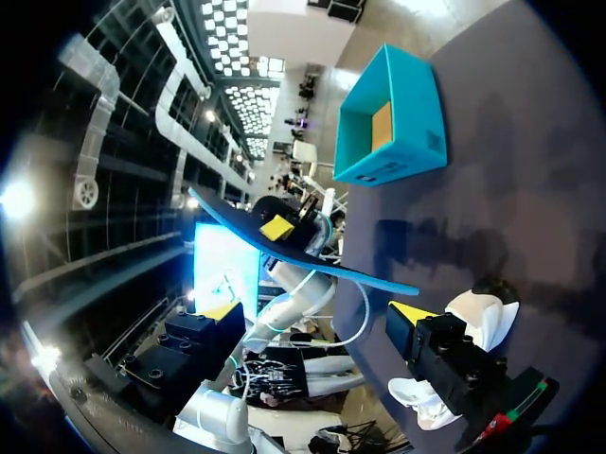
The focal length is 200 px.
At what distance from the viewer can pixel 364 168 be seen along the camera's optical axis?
469mm

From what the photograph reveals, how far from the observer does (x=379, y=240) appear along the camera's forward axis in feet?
1.960

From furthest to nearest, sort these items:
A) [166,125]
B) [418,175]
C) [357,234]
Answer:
[166,125], [357,234], [418,175]

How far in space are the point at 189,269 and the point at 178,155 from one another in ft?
12.332

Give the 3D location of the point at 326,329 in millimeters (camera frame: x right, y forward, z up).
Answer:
(179, 3355, -1780)

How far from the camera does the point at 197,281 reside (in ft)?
5.224

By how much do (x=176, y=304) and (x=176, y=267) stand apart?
1259 millimetres

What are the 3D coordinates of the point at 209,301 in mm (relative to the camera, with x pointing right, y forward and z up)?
(-1022, 1635, -658)

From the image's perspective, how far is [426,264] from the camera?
38.1cm

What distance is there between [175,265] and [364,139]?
6.647 m

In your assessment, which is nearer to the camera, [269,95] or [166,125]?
[166,125]

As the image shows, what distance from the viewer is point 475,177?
258 millimetres

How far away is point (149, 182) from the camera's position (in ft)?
12.408

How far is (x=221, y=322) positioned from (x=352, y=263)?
732 millimetres

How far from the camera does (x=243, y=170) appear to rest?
734.7 cm

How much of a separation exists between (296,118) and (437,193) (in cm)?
730.1

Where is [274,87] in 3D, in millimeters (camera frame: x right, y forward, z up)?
(-1530, 5701, 5256)

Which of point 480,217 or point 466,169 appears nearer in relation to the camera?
point 480,217

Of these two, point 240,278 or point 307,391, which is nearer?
point 307,391

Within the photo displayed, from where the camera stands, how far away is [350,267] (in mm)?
797

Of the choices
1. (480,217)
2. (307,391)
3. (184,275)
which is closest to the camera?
(480,217)

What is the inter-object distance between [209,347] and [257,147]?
8.302 meters

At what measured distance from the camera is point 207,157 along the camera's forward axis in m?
6.108
